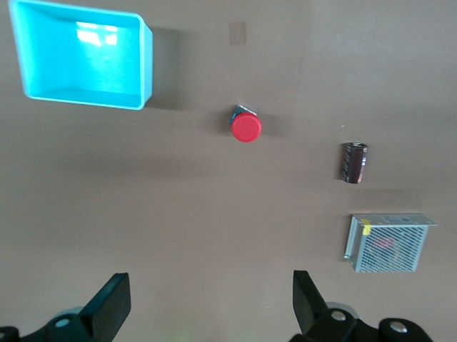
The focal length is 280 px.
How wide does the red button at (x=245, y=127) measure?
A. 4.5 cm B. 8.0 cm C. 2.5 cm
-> A. 4.5 cm
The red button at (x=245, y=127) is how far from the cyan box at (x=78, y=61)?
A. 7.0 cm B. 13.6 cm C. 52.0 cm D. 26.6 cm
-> D. 26.6 cm
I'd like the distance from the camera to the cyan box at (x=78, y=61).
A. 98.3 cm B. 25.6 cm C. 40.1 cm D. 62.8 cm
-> C. 40.1 cm
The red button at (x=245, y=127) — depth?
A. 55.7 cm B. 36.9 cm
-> B. 36.9 cm
